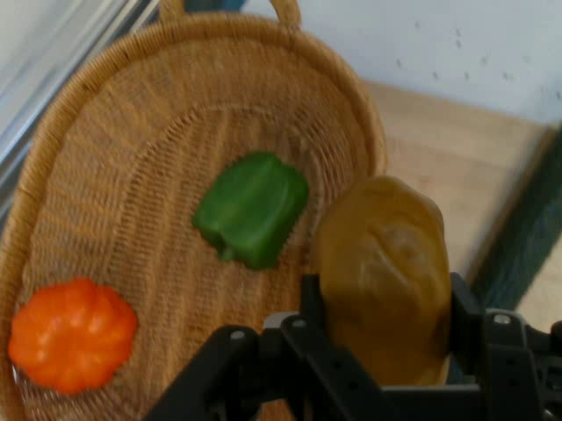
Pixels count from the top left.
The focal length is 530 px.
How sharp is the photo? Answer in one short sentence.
The photo is somewhat soft and blurry, though the main objects are still easy to make out.
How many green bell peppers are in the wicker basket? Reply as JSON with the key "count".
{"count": 1}
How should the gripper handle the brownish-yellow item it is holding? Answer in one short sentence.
Keep a steady, gentle grip on both sides so it doesn't slip or get squashed.
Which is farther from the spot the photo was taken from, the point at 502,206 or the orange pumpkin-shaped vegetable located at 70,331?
Looks like the point at 502,206.
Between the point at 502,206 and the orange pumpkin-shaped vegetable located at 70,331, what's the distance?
Looks like 329 mm.
